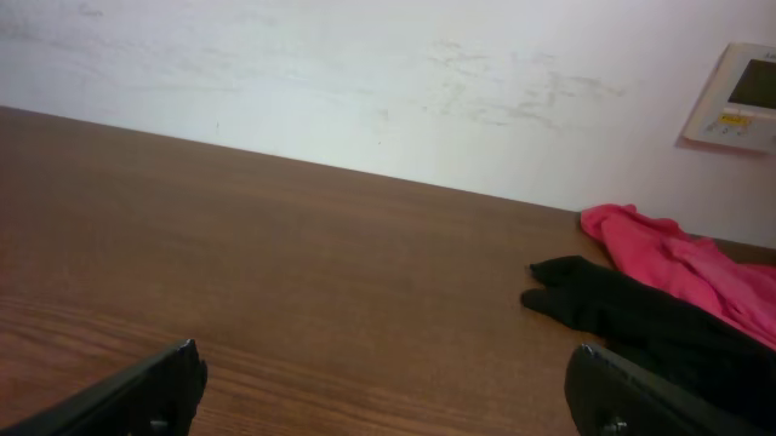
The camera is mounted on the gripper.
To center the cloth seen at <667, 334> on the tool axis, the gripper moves 24cm right and 16cm down.
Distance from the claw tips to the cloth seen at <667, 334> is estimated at 35cm.
